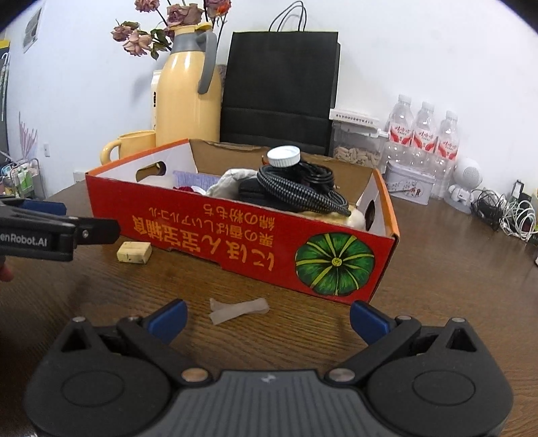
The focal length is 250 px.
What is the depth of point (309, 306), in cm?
19.5
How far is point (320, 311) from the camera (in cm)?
19.2
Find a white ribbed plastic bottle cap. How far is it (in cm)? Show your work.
Pixel: (281, 157)
Edges: (267, 158), (300, 154)
Size in pixels = √((300 − 267)² + (158 − 154)²) = 33 px
Real size ≈ 2.9 cm
Depth = focal length × real size ÷ size in pixels = 250 × 2.9 ÷ 33 = 22.0 cm
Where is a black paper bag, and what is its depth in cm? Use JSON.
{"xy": [279, 99], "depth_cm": 48.1}
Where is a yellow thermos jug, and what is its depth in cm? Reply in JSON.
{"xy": [189, 88], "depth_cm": 38.8}
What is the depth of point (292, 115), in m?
0.488
